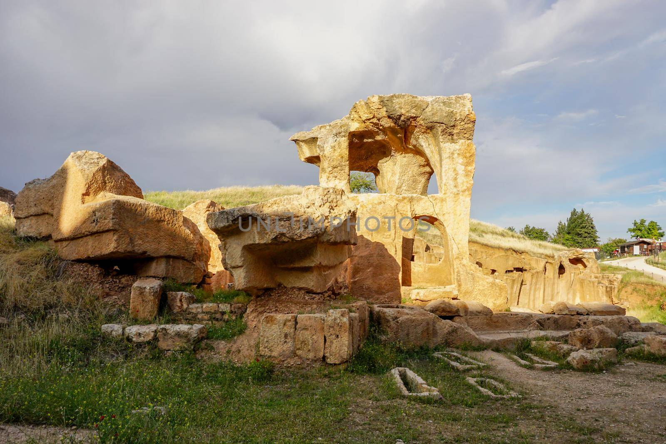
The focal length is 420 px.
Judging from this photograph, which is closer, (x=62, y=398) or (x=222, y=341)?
(x=62, y=398)

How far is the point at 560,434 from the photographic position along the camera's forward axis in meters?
3.69

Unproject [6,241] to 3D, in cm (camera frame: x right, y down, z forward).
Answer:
(-599, 36, 770)

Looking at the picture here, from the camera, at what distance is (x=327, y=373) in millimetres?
5156

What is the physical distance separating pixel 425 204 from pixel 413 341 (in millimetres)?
5132

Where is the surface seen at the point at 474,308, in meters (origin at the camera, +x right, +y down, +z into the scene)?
(2.98, 1.82, 8.86)

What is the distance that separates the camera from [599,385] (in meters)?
5.45

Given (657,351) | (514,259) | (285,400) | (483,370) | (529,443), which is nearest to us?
(529,443)

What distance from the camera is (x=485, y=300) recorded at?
10.2 metres

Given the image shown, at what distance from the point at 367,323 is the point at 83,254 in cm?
486

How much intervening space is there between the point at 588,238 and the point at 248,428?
46.0 meters

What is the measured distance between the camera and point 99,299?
671 cm

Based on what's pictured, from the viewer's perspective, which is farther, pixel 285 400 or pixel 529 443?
pixel 285 400

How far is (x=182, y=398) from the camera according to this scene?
4152mm

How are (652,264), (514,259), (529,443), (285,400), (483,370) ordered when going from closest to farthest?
(529,443) → (285,400) → (483,370) → (514,259) → (652,264)

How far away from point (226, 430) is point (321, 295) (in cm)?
312

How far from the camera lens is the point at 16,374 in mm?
4387

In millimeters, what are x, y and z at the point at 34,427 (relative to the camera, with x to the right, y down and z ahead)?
(-2303, 1586, 3238)

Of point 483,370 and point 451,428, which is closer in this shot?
point 451,428

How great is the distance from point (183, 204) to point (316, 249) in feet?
64.4

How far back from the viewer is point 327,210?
5.93 m

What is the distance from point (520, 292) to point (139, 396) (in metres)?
15.0

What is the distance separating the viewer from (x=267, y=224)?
5648 mm
